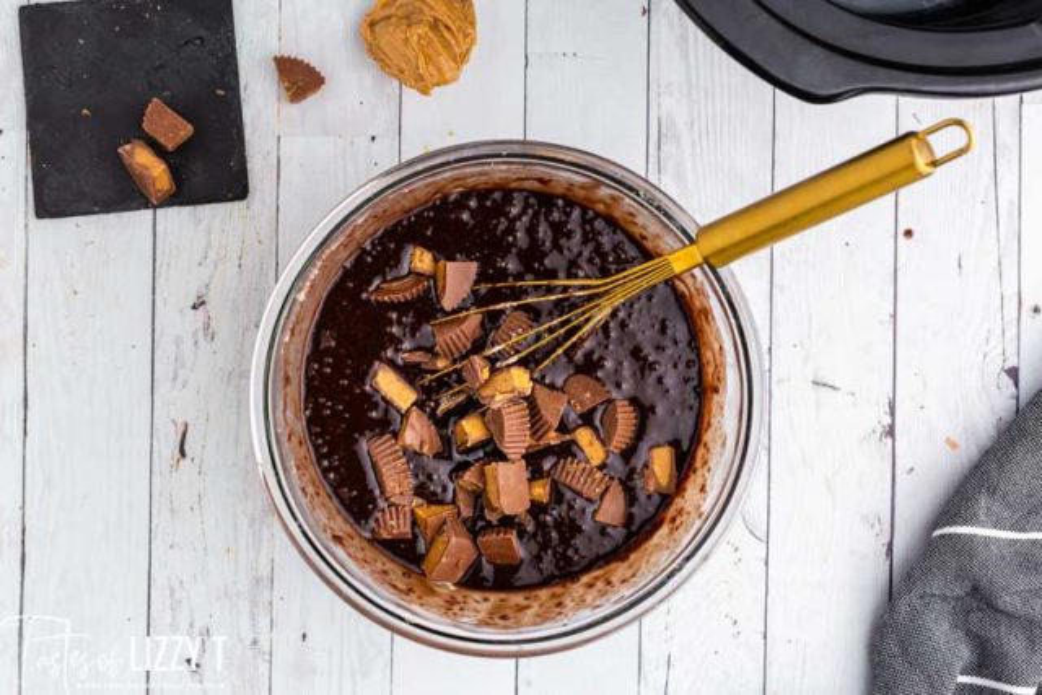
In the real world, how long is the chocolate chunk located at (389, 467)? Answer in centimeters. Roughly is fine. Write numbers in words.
four centimetres

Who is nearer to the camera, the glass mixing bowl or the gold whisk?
the gold whisk

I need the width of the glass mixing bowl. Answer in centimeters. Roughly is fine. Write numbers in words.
twenty-six centimetres

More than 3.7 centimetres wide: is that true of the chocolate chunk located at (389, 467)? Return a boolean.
false

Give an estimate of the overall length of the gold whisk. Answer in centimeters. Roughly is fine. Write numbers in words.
twenty-four centimetres

